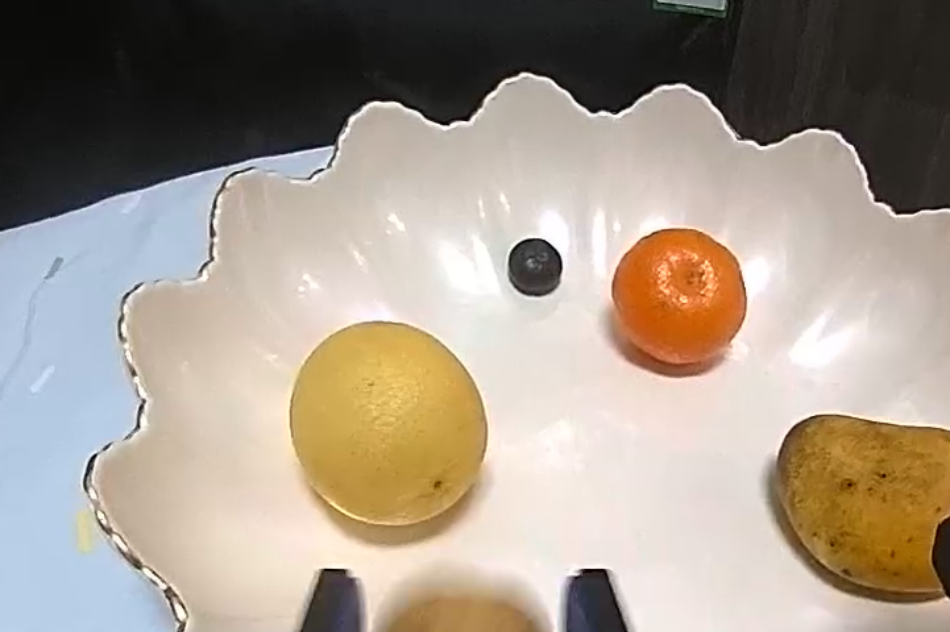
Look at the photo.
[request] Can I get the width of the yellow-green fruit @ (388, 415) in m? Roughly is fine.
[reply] 0.05
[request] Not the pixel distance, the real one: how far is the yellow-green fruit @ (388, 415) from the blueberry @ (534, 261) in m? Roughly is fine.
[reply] 0.12
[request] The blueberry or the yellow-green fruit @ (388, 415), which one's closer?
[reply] yellow-green fruit
